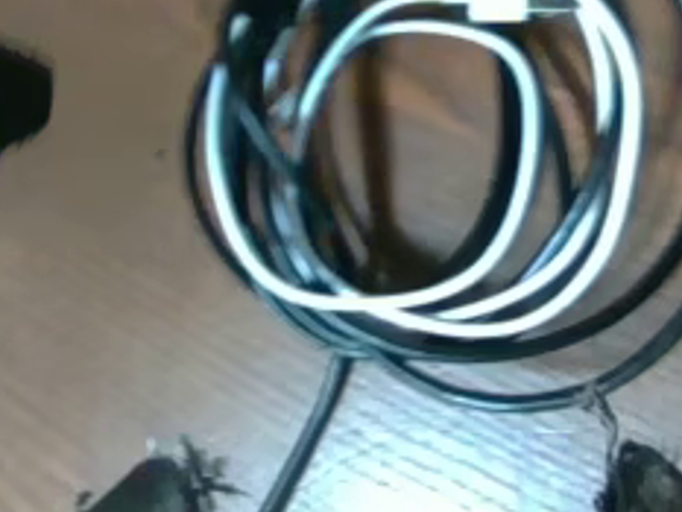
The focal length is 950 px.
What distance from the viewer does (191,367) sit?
0.297m

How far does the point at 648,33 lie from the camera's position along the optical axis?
23.6 cm

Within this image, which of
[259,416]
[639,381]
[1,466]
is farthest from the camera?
[1,466]

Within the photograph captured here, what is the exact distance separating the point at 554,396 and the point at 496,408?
1.6 centimetres

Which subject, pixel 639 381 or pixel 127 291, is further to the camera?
pixel 127 291

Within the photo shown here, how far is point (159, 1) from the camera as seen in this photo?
30.7 cm

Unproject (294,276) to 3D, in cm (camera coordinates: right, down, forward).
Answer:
(-1.3, 0.5, 26.4)

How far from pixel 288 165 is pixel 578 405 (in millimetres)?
99

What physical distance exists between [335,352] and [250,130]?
0.217 feet

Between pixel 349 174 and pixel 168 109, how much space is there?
0.069 m

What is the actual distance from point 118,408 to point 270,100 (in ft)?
0.367

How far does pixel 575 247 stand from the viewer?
9.14 inches

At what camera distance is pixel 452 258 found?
0.846 ft

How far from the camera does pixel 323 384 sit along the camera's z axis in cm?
27.5

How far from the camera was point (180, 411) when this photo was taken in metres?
0.298

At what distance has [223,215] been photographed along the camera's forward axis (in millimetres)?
264

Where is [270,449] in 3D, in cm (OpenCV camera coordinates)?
(-2.0, 5.6, 28.3)

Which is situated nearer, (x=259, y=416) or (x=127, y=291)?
(x=259, y=416)

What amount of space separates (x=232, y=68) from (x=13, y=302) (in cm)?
12.9

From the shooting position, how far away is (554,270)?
0.233 meters

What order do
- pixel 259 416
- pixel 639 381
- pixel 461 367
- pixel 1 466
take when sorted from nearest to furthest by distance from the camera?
1. pixel 639 381
2. pixel 461 367
3. pixel 259 416
4. pixel 1 466

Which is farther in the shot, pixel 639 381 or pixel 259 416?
pixel 259 416

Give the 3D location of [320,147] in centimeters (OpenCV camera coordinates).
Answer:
(-0.6, -3.2, 27.8)
